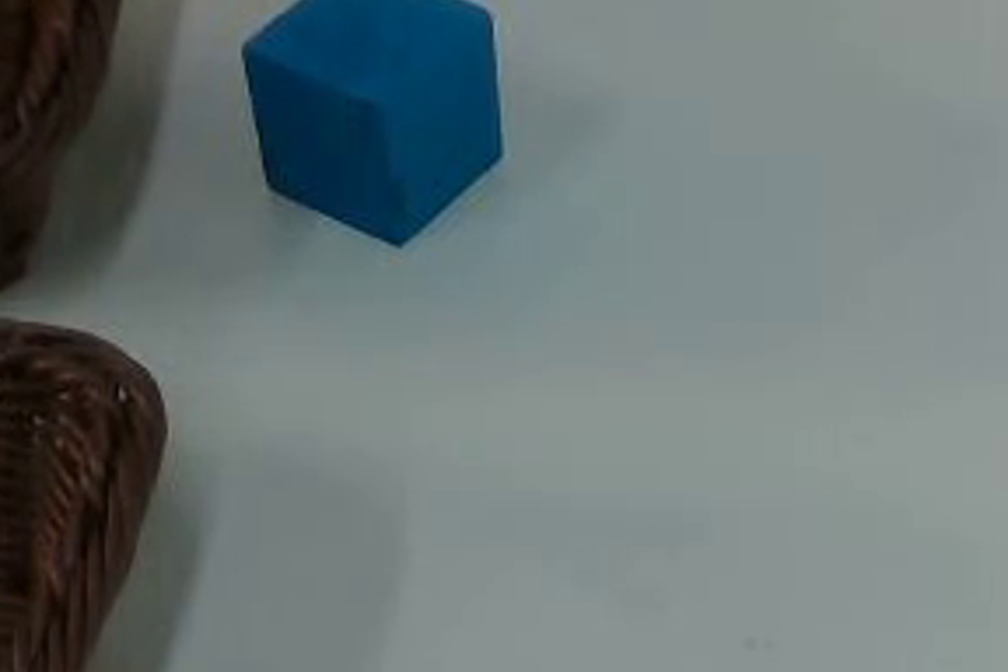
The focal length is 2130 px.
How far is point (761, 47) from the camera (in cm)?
63.6
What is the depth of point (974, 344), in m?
0.55
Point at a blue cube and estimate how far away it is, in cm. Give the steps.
Pixel: (376, 75)
Edge pixels: (247, 50), (498, 149)
Span in the image = sqrt((498 - 247)**2 + (149 - 50)**2) = 270 px
Actual span ~ 7.5 cm
Distance from the camera = focal length * actual span / span in the image = 2130 * 7.5 / 270 = 59.2 cm
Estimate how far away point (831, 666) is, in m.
0.48
